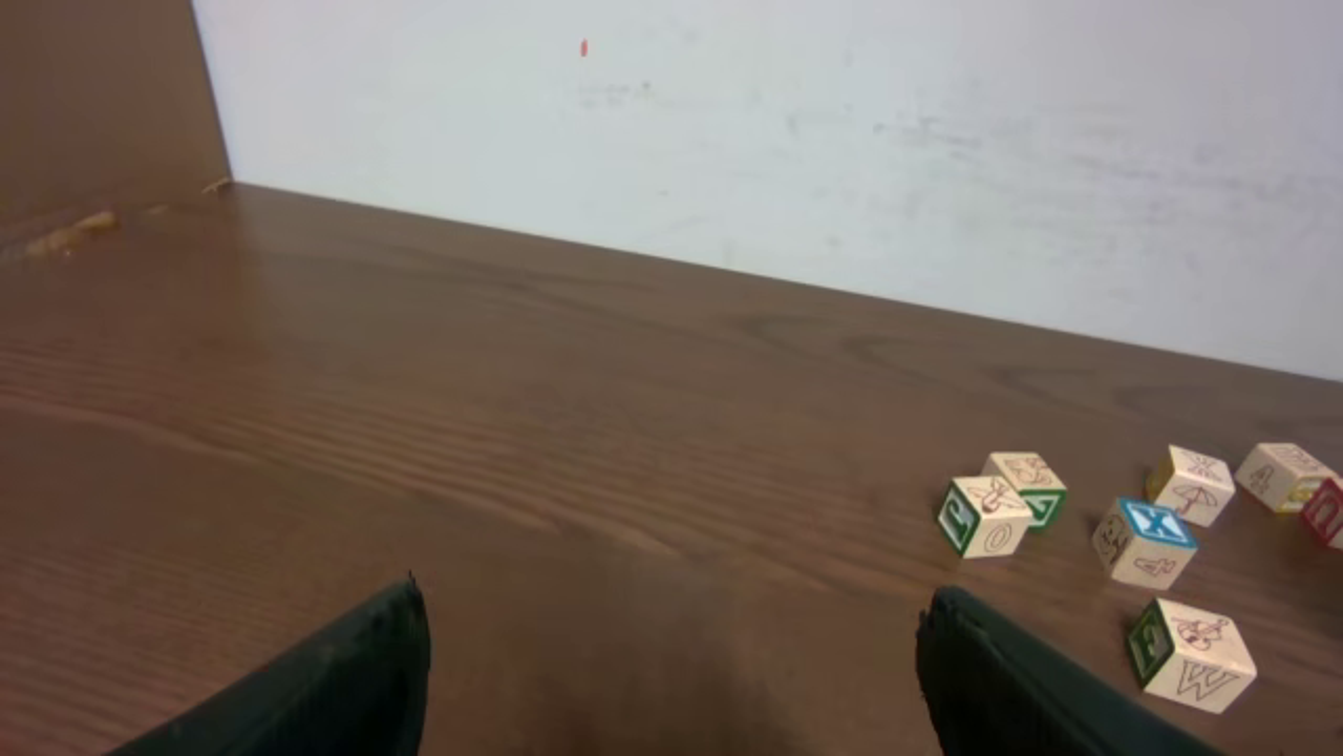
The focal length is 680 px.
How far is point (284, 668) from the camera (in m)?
0.067
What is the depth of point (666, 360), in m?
0.473
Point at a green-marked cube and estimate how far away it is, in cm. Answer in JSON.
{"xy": [1037, 484], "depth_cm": 35.2}
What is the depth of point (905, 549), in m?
0.346
